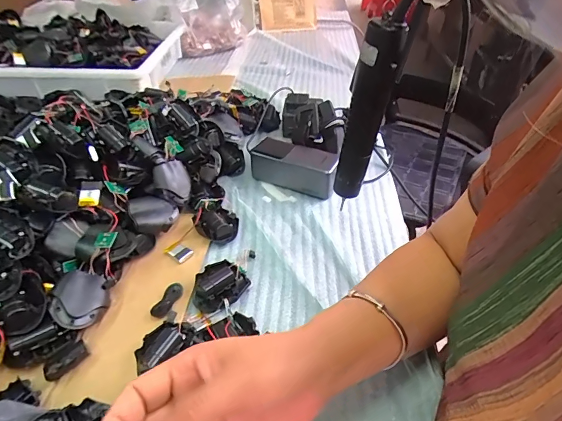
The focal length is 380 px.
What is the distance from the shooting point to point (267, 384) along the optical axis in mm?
230

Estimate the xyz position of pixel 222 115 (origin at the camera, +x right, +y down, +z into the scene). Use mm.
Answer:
(-92, -151, 616)

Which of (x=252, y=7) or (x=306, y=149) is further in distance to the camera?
(x=252, y=7)

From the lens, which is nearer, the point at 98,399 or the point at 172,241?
the point at 98,399

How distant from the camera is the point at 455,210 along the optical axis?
0.376 m

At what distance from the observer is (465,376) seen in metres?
0.239

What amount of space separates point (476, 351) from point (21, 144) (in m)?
0.516

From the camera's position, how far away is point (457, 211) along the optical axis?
373mm

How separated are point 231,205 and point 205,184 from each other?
55 millimetres

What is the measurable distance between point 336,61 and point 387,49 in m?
0.677

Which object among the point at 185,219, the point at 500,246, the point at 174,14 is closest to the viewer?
the point at 500,246

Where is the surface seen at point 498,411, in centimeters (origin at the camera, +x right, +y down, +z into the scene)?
(12.6, 11.7, 21.1)

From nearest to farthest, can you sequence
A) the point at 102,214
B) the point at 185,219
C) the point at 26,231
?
1. the point at 26,231
2. the point at 102,214
3. the point at 185,219

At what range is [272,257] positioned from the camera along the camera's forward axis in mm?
466

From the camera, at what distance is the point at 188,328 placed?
38.0 centimetres

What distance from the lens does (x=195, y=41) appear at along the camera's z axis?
103.3cm

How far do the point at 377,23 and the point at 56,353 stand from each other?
42.7 centimetres

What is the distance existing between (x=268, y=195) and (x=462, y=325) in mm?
358

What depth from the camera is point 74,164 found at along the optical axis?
0.497m

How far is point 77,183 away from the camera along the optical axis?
0.495 metres

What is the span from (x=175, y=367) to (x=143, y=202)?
28.9 cm

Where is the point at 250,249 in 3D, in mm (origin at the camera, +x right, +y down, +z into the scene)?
(-37, 49, 478)

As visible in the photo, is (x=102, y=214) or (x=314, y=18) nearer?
(x=102, y=214)
